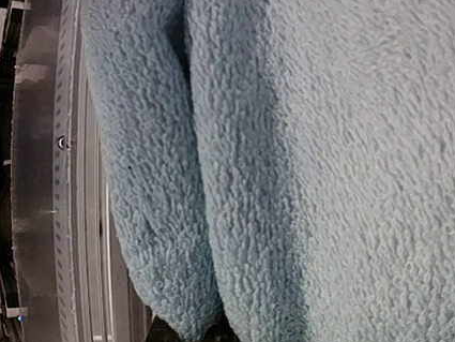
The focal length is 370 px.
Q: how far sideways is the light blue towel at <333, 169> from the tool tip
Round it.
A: From here, 0.03 m right.
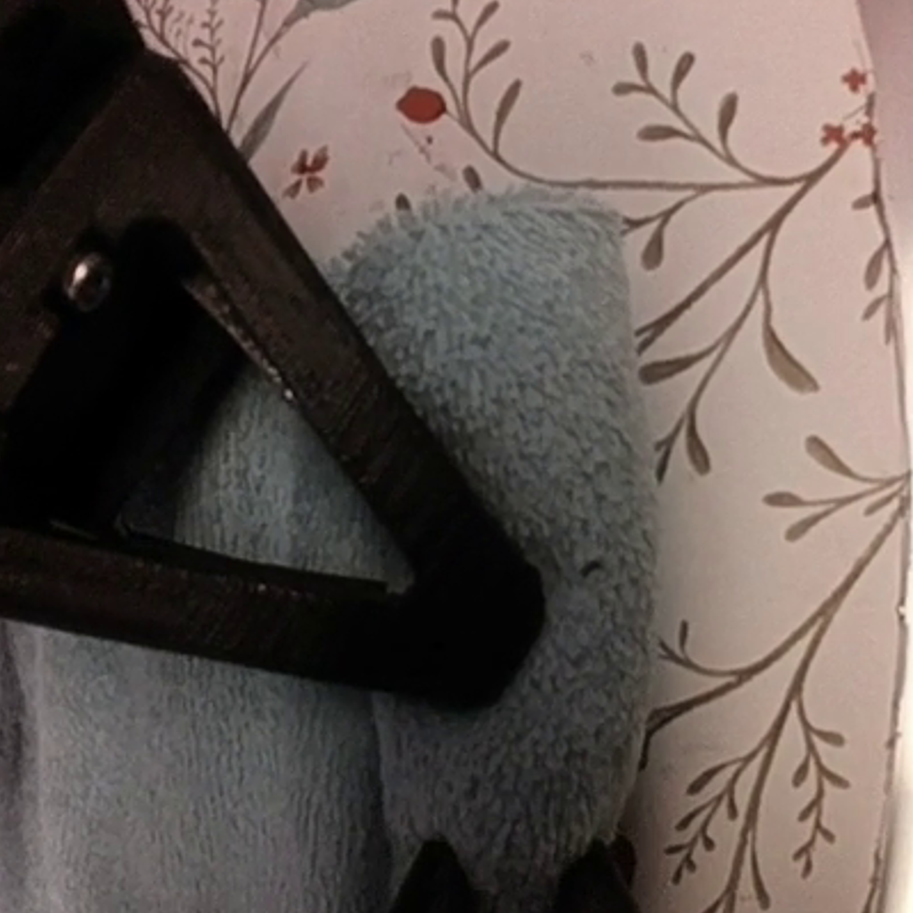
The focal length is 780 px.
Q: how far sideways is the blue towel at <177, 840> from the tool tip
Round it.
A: From here, 0.05 m left.
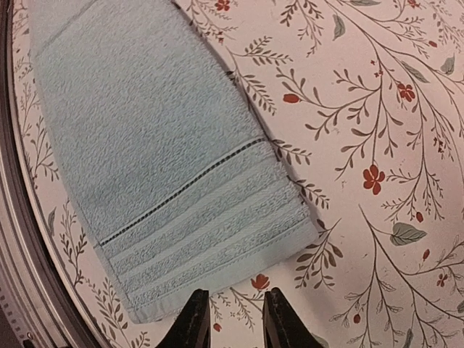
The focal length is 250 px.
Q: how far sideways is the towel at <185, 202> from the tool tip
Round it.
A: From here, 0.03 m left.
